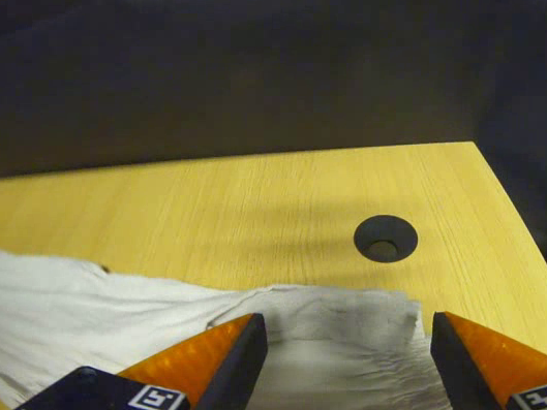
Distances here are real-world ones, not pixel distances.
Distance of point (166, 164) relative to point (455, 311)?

It comes to 38.5 cm.

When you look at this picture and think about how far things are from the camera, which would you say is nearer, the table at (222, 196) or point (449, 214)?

Point (449, 214) is nearer the lens.

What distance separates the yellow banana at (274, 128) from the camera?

This photo doesn't show any yellow banana.

